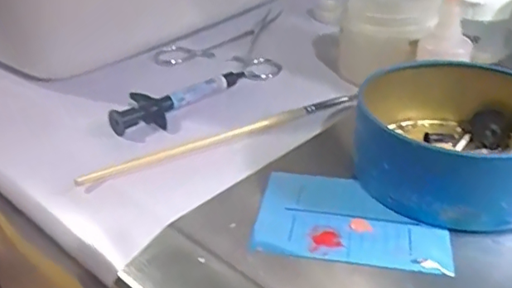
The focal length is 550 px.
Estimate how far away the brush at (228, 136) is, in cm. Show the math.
Edges: (75, 182), (355, 95)
Real size parallel to the image plane ≈ 16.4 cm
Size in the image = √((355 - 75)² + (182 - 95)²) = 293 px
Depth = focal length · real size / size in the image = 550 · 16.4 / 293 = 30.8 cm
